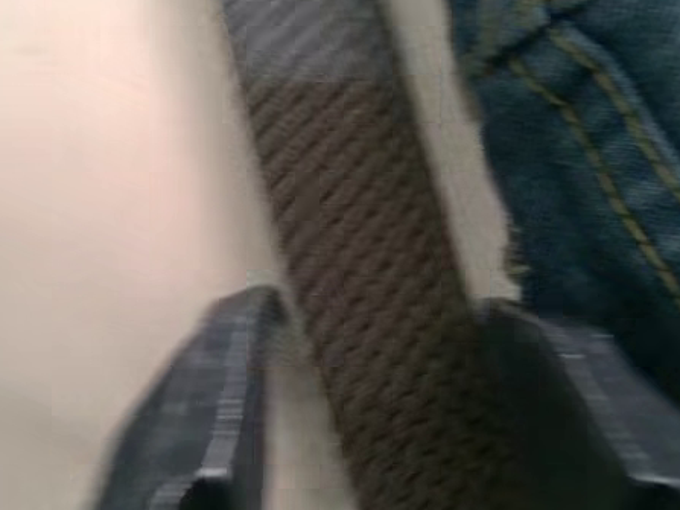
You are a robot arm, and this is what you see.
> need distance the spot at (595, 12) to the brown weave located at (368, 381)
(Unit: cm)
6.1 centimetres
> What is the distance between the camera and the brown weave located at (368, 381), in cm?
9.2 centimetres
> The spot at (647, 87) is how far from the camera, in cm?
7.7 centimetres
> Need depth of the spot at (390, 137) from the camera. (Unit: cm)
9.6 centimetres
> I need to know which of the spot at (595, 12) and the spot at (23, 43) is farther from the camera.
The spot at (23, 43)
